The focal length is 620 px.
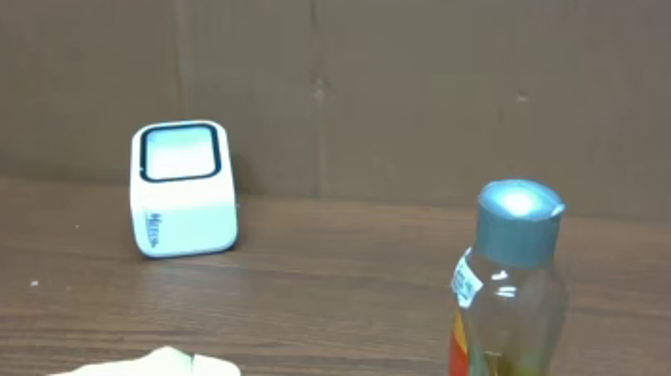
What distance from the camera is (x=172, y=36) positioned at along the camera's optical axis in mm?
630

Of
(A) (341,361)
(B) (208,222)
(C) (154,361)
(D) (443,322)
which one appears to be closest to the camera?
(C) (154,361)

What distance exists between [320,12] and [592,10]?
0.777 feet

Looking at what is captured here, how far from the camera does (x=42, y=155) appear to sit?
721 millimetres

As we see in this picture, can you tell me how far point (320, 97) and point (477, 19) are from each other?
163 mm

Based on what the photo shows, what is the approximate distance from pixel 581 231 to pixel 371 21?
0.899 feet

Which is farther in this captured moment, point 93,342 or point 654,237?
point 654,237

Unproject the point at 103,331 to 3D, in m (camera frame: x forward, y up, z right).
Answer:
(0.432, -0.105, -0.170)

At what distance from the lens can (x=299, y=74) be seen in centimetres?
61.4

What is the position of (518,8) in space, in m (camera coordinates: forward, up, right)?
(0.549, 0.154, 0.158)

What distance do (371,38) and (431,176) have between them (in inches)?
5.79

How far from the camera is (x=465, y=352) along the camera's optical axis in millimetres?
251

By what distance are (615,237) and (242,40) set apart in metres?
0.397

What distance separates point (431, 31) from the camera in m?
0.572

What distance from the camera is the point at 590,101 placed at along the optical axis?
0.563m

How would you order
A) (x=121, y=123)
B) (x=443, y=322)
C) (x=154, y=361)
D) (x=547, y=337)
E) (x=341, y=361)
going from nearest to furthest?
(x=547, y=337) < (x=154, y=361) < (x=341, y=361) < (x=443, y=322) < (x=121, y=123)

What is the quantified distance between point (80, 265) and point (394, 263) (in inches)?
10.80

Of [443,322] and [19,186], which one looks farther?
[19,186]

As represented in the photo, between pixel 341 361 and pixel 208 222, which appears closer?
pixel 341 361

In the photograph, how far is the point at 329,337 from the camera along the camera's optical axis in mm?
424

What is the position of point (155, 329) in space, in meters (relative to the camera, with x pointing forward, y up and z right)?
(0.434, -0.103, -0.131)

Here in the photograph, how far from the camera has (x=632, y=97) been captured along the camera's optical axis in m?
0.555

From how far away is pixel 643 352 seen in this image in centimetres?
40.8
